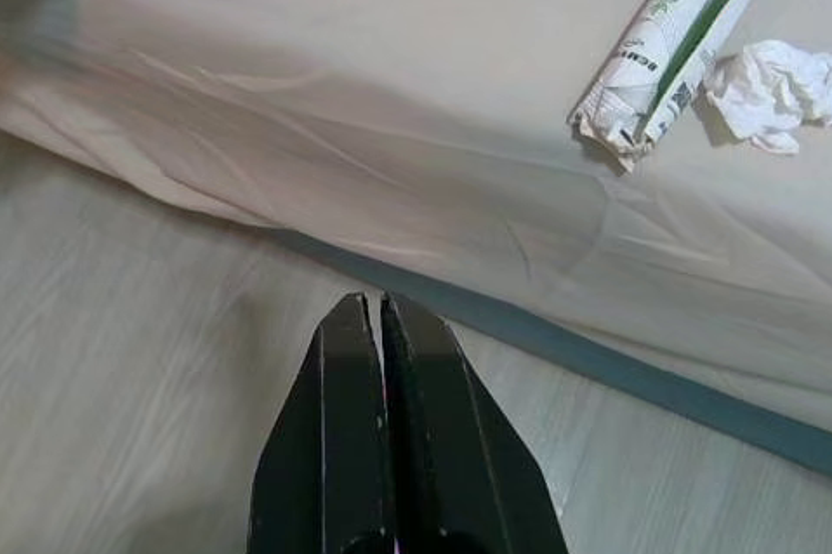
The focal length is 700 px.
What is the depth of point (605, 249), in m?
0.33
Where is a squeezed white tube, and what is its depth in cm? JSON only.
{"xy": [674, 19], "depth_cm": 27.8}
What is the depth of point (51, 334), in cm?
72.1
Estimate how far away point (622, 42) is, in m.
0.28
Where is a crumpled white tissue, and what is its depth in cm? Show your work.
Position in the image: (777, 91)
Endpoints: (751, 44), (803, 126)
Size in the image = √((803 − 751)² + (126 − 44)²) = 97 px
True size ≈ 3.7 cm
Distance from the camera = focal length × true size ÷ size in the image = 700 × 3.7 ÷ 97 = 26.7 cm
